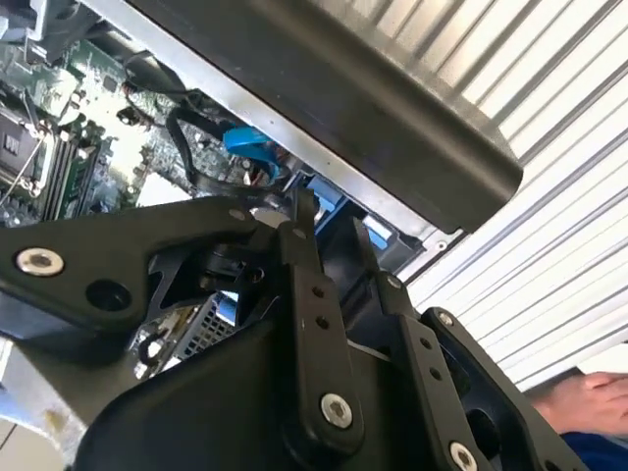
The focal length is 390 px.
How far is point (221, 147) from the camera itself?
0.335m

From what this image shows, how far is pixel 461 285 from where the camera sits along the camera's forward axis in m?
0.382

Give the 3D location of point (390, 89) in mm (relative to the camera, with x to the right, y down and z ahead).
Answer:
(29, -54, 146)

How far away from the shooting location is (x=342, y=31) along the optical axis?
14.3 cm

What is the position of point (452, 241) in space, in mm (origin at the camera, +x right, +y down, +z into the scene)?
(61, 4, 170)

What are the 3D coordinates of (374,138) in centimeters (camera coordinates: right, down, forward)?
(2.4, -3.7, 15.2)

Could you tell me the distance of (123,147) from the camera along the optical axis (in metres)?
0.356

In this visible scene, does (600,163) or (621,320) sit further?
(621,320)

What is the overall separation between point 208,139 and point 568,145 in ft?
0.941

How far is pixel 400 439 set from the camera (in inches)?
2.89

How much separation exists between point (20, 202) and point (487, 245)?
0.479 m

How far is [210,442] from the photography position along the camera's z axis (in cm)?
5.9

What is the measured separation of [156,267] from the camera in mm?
87

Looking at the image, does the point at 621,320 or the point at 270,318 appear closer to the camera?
the point at 270,318

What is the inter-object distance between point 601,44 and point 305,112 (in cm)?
23.2

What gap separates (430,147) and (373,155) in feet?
0.073

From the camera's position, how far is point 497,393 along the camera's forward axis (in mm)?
92

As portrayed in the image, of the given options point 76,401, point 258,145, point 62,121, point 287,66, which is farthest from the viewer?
point 62,121

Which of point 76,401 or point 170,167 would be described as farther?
point 170,167

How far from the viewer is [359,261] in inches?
5.16

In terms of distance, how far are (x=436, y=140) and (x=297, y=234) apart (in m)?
0.069

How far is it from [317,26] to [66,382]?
13.4cm

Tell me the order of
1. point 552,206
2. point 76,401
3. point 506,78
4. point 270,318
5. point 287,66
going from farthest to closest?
point 552,206, point 506,78, point 287,66, point 270,318, point 76,401
